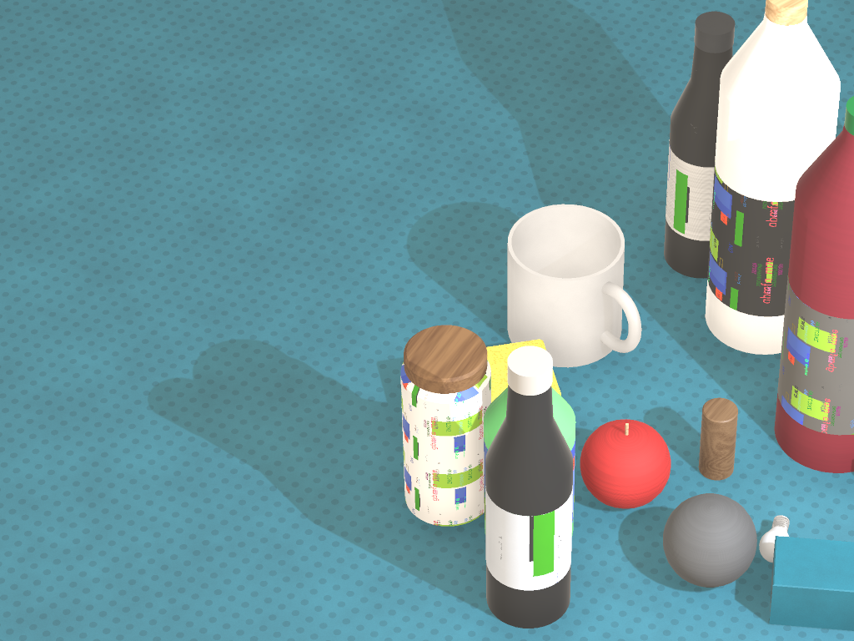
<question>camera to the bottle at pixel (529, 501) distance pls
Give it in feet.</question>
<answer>The bottle at pixel (529, 501) sits about 6.3 feet away.</answer>
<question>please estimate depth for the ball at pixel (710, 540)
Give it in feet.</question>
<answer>Somewhere near 6.5 feet.</answer>
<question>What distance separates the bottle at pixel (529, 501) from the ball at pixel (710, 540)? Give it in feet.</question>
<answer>Roughly 0.5 feet in a straight line.</answer>
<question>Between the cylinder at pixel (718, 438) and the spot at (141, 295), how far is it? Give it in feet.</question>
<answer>Close to 1.6 feet.</answer>
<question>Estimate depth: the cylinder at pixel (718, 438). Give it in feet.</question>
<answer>It's roughly 6.8 feet from the lens.</answer>
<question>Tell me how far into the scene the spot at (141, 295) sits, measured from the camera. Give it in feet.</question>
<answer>The spot at (141, 295) sits about 7.4 feet away.</answer>
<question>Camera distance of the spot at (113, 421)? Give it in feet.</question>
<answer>About 7.1 feet from the camera.</answer>
